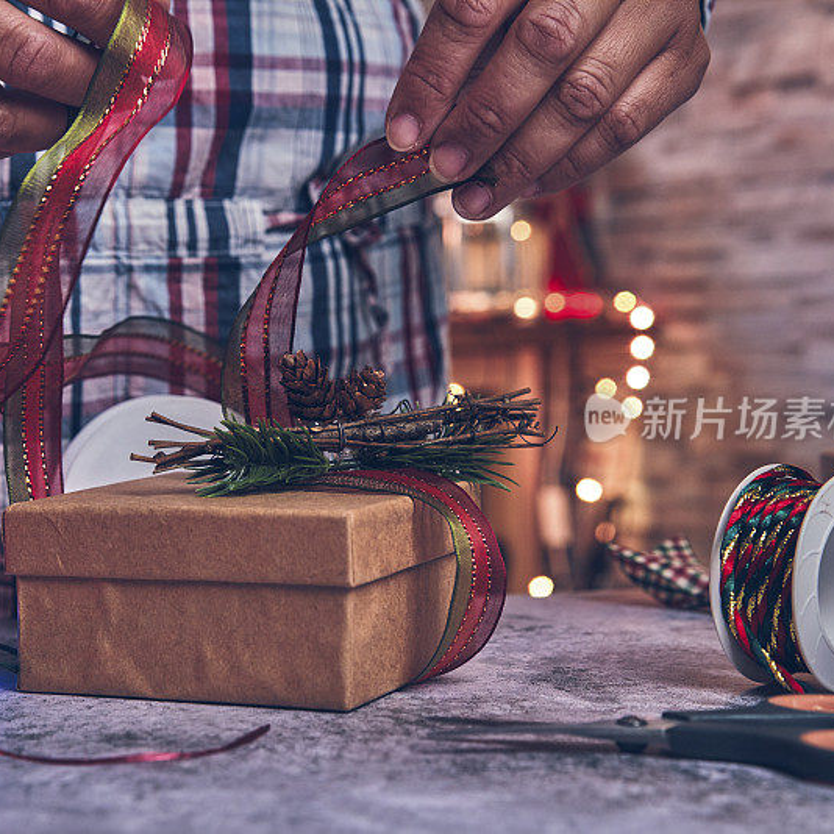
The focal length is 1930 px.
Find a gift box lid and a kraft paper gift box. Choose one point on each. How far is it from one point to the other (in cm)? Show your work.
Gift box lid: pixel (222, 536), depth ≈ 57.7 cm
Kraft paper gift box: pixel (228, 594), depth ≈ 58.3 cm
Difference across the image ≈ 1.8 cm
Depth difference = 58.3 - 57.7 = 0.6 cm
Total distance = √(difference across the image² + depth difference²) = √(1.8² + 0.6²) = 1.9 cm
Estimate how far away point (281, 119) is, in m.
0.804
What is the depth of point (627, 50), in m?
0.679
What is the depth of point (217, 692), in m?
0.586
